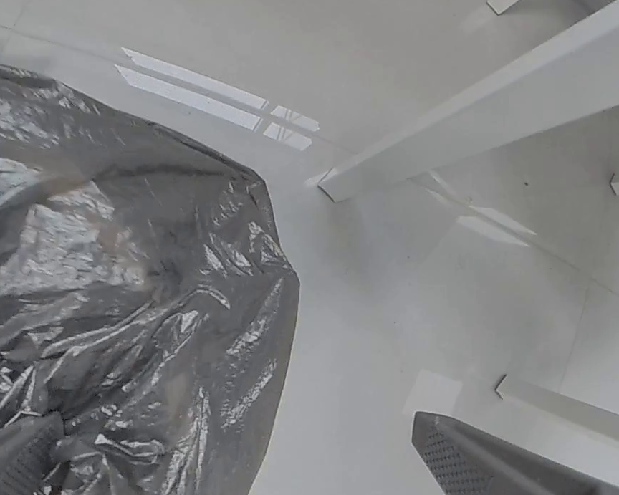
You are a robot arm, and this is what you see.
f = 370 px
Q1. So how much further back is the spot at pixel column 344, row 18 than the spot at pixel column 467, row 99, then? A rough figure will do.
A1. I'd say 206 mm.

Q2. Could you check if the spot at pixel column 464, row 301 is closer to the camera than 900 mm?
A2. Yes

Q3. Which one is closer up, the spot at pixel column 472, row 101 or the spot at pixel column 360, row 47?
A3. The spot at pixel column 472, row 101.

Q4. For this image, determine the depth of the spot at pixel column 430, row 188. A rough figure will do.
A4. Depth: 408 mm.

Q5. Could you estimate how far the spot at pixel column 370, row 369 is from the camera? A rough figure will do.
A5. 388 mm, roughly.

Q6. Say how far the spot at pixel column 344, row 18 is from the spot at pixel column 430, row 188. A rough figure will do.
A6. Approximately 210 mm.

